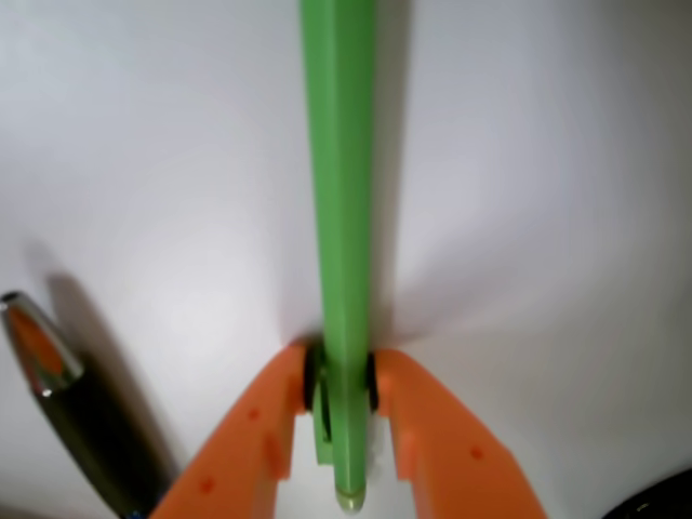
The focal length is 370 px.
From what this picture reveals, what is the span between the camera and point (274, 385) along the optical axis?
0.065 metres

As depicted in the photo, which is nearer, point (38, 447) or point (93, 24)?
point (93, 24)

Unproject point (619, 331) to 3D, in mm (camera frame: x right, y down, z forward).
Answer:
(54, 14, 77)

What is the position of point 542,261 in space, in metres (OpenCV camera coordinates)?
(0.032, -0.001, 0.064)

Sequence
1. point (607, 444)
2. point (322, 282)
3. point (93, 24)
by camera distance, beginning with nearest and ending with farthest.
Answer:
point (93, 24) < point (322, 282) < point (607, 444)

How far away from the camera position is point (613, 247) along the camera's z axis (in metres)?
0.063

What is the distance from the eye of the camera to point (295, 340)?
70mm

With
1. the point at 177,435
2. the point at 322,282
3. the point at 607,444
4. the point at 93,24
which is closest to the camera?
the point at 93,24

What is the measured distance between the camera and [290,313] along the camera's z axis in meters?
0.066

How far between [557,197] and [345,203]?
33 millimetres

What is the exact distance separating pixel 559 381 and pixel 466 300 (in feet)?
0.122

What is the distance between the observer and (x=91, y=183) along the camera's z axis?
0.050 m

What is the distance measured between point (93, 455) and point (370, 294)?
6.1cm

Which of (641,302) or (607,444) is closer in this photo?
(641,302)

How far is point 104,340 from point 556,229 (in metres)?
0.080

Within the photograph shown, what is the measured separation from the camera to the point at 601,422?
0.319ft

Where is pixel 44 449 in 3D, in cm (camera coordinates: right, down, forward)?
(-7.0, 4.1, 8.1)

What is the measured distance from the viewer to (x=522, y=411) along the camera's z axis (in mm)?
91

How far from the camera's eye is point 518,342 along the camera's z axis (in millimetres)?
76

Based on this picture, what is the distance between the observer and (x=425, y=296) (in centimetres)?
6.6

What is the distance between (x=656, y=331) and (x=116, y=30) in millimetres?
105

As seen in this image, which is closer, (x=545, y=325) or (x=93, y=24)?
(x=93, y=24)

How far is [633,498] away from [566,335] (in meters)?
0.101
